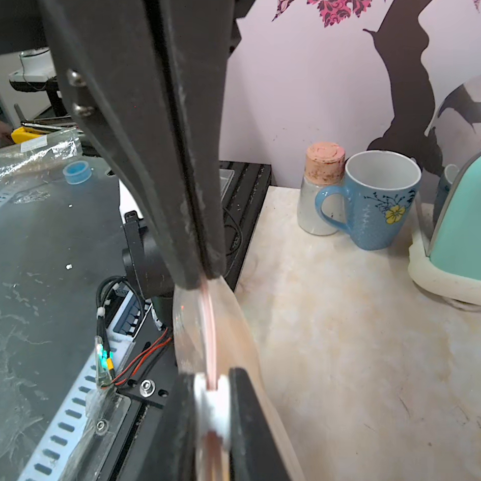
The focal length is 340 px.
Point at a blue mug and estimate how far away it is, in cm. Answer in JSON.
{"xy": [379, 188], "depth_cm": 38.4}
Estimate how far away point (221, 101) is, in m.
0.090
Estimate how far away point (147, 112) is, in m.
0.082
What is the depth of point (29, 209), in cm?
60.7
